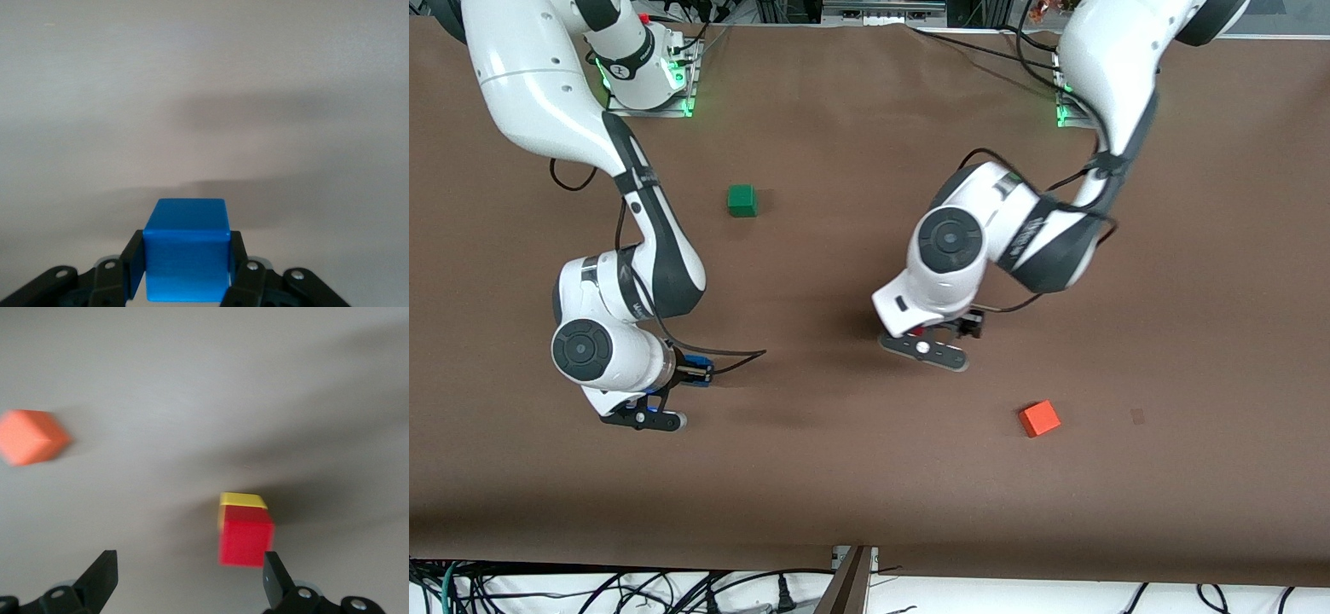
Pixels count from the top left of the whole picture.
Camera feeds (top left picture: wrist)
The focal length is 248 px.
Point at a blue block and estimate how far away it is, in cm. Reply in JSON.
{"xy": [185, 255], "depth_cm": 14.0}
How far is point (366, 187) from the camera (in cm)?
23.4
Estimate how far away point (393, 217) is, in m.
0.24
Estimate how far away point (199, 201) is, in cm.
17.7
